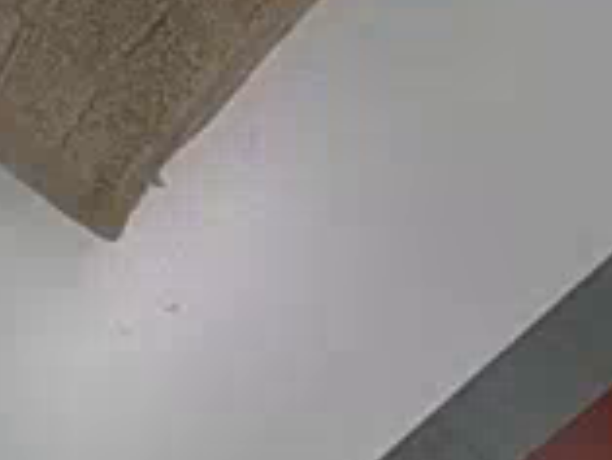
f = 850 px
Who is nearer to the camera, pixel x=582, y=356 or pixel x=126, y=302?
pixel x=126, y=302
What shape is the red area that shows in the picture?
The part of the red area that shows is roughly a triangle.
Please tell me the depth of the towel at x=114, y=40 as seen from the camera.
243 millimeters
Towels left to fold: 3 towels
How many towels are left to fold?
There are 3 towels left to fold.
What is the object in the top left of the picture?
It looks like a brown cloth, perhaps a towel, with a hemmed edge.
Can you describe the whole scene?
A brown, textured cloth lies on a plain pale surface, with one of its corners pointing down. A few tiny specks are on the surface near it. Past the edge of the surface there is a dark grey area and a bit of red.
